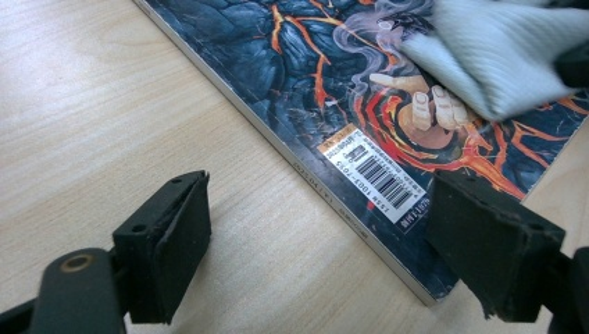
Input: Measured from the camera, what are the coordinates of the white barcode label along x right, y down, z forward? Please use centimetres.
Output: [3.3, 0.4, 11.3]
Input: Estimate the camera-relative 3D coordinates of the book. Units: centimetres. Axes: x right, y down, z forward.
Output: [0.4, -5.0, 14.2]
